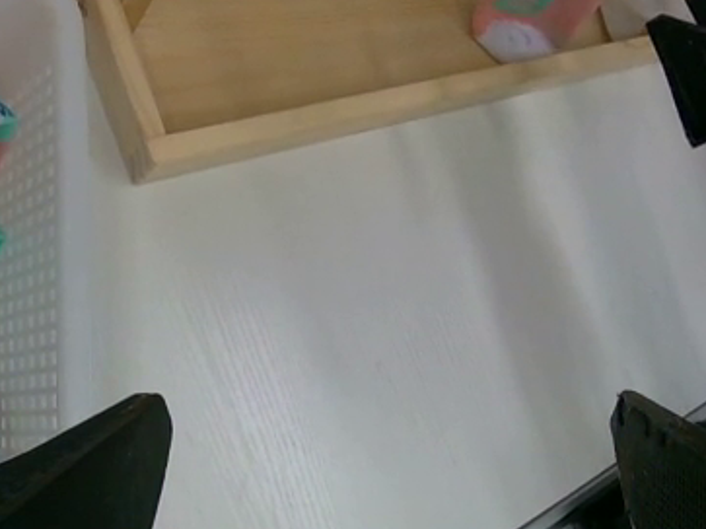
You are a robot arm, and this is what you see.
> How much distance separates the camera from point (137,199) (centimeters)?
49.4
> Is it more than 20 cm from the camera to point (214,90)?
Yes.
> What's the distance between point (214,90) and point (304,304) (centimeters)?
15.8
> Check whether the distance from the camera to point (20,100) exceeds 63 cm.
No.
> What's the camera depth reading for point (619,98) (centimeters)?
73.8
